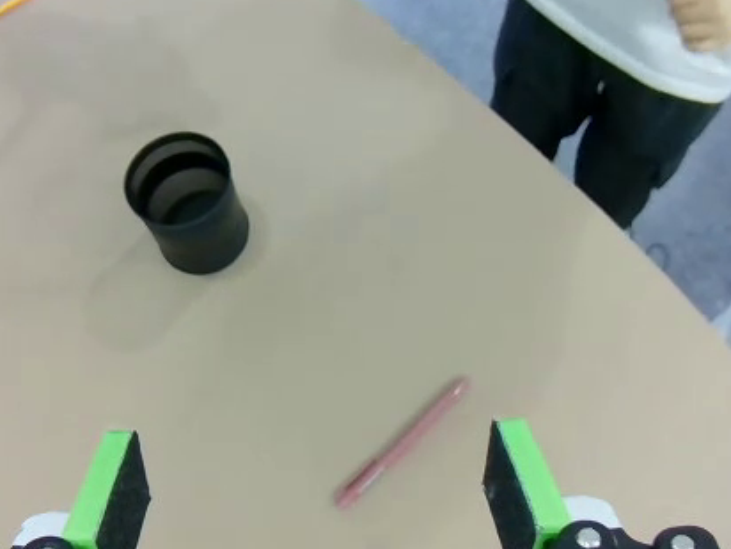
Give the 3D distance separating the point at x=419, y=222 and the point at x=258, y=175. about 15.2 cm
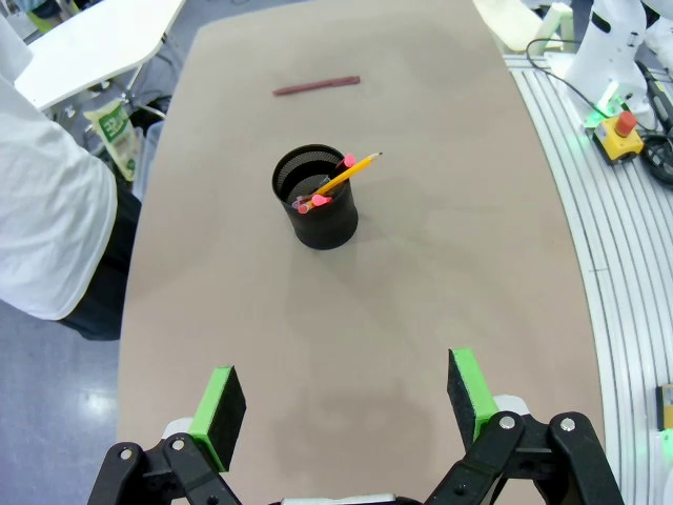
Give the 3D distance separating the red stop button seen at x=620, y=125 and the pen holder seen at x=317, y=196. about 59.2 cm
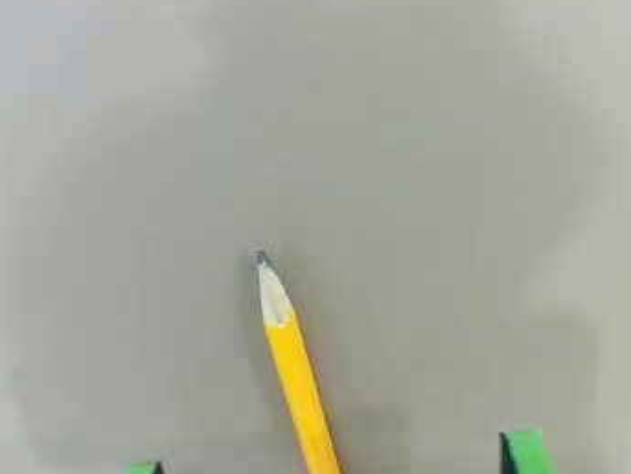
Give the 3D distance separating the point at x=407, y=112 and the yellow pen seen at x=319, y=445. about 8.2 cm
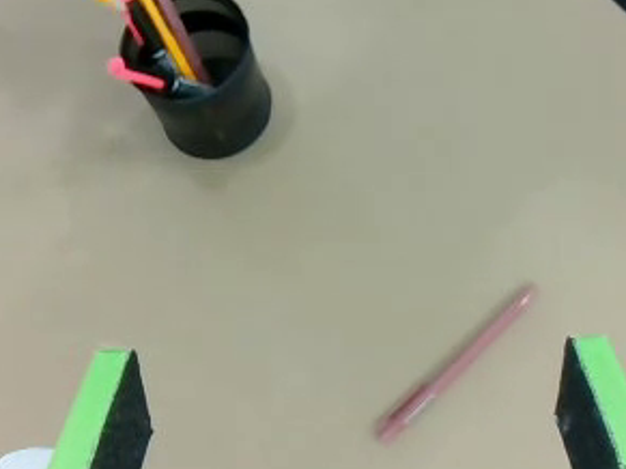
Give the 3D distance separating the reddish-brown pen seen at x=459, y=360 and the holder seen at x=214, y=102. about 22.4 cm
